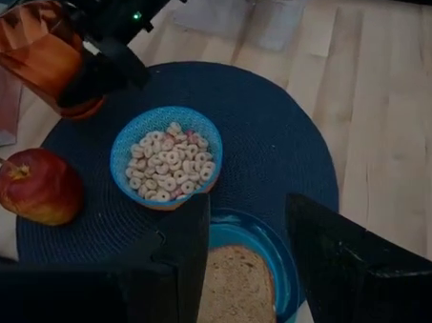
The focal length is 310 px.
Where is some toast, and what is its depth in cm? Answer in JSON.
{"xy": [236, 285], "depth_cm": 30.7}
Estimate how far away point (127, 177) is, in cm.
33.8
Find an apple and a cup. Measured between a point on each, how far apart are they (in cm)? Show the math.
Apple: pixel (37, 186), depth ~ 29.3 cm
Cup: pixel (34, 48), depth ~ 31.1 cm
Gap across the image ~ 13.8 cm
Depth gap = 31.1 - 29.3 = 1.8 cm
Total distance = sqrt(gap across the image**2 + depth gap**2) = sqrt(13.8**2 + 1.8**2) = 13.9 cm
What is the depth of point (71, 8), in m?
0.325
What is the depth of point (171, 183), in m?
0.321
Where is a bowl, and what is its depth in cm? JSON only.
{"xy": [168, 157], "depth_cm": 33.5}
